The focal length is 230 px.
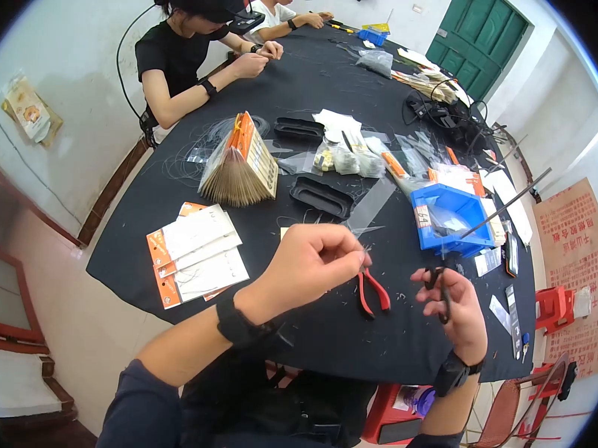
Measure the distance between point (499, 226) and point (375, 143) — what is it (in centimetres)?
40.7

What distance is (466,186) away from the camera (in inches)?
20.03

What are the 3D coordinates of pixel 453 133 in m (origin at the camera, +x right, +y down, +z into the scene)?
(0.509, -0.307, 0.588)

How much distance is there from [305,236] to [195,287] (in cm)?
19.5

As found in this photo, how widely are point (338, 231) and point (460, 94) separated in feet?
4.235

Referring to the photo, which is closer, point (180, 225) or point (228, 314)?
point (228, 314)

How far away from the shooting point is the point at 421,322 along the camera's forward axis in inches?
13.38

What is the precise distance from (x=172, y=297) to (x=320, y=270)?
231 mm

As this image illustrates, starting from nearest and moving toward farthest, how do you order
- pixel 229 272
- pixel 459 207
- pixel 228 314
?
pixel 228 314
pixel 229 272
pixel 459 207

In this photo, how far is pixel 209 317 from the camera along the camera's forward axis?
0.254 m

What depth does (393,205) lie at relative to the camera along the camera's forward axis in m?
0.445

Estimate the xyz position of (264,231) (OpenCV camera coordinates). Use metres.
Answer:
(-0.057, 0.012, 0.372)

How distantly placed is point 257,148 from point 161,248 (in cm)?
21.4

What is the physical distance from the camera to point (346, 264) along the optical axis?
208 millimetres

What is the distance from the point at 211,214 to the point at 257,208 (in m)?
0.079

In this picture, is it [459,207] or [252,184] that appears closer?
[252,184]

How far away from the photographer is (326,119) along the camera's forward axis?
1.704 ft

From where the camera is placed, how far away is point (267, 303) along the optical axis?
0.215m

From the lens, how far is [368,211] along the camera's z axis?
16.71 inches

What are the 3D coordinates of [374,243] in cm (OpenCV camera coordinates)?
(13.6, 3.3, 39.9)

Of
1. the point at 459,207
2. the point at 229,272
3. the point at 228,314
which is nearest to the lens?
the point at 228,314

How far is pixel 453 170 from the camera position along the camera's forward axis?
542 mm

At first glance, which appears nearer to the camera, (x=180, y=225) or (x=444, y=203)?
(x=180, y=225)
